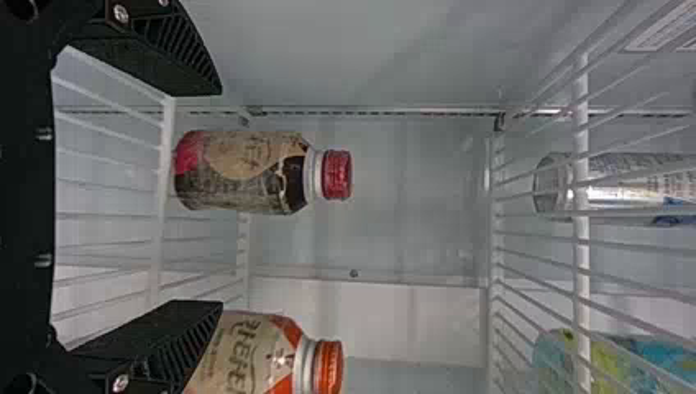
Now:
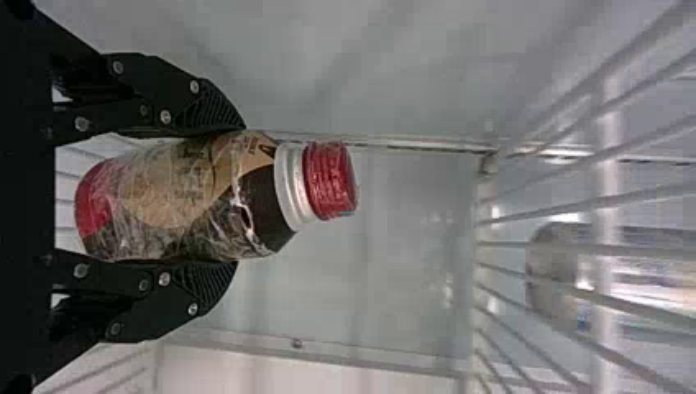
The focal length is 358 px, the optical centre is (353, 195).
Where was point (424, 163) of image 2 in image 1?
[449, 125]
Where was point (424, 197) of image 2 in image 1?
[449, 153]
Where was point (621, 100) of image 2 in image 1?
[589, 67]
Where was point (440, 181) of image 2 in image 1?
[462, 139]
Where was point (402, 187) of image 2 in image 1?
[432, 146]
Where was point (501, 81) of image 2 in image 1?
[513, 58]
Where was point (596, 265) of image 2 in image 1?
[576, 168]
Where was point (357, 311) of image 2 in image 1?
[400, 244]
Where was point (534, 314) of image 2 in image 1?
[539, 214]
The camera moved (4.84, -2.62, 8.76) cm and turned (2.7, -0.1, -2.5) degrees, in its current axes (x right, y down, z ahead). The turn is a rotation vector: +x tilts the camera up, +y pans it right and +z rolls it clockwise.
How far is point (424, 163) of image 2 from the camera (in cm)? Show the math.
Same point in image 1: (449, 125)
Lens distortion: small
Without the rotation = (449, 125) rotated by (-2.7, 0.1, 2.5) degrees = (451, 147)
Shift in x = 451 - 424 = 27 px
Pixels from centre = 451 - 353 = 98 px
Depth = (focal length * move right - pixels from centre * move ahead) / shift = (358 * 4.84 - 98 * 8.76) / 27 = (1732.72 - 858.48) / 27 = 874.24 / 27 = 32.4 cm
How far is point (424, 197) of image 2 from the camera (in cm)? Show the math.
Same point in image 1: (449, 153)
Lens distortion: small
Without the rotation = (449, 153) rotated by (-2.7, 0.1, 2.5) degrees = (451, 174)
Shift in x = 451 - 424 = 27 px
Pixels from centre = 451 - 353 = 98 px
Depth = (focal length * move right - pixels from centre * move ahead) / shift = (358 * 4.84 - 98 * 8.76) / 27 = (1732.72 - 858.48) / 27 = 874.24 / 27 = 32.4 cm
